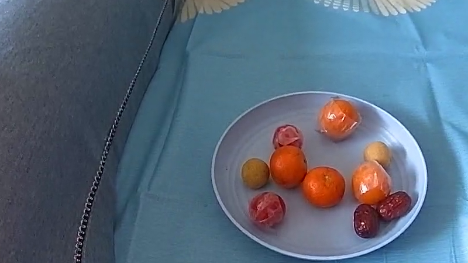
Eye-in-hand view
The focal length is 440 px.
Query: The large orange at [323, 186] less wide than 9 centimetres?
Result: yes
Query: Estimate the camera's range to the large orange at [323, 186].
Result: 37.6 centimetres
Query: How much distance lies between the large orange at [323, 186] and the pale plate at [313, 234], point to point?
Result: 4.2 centimetres
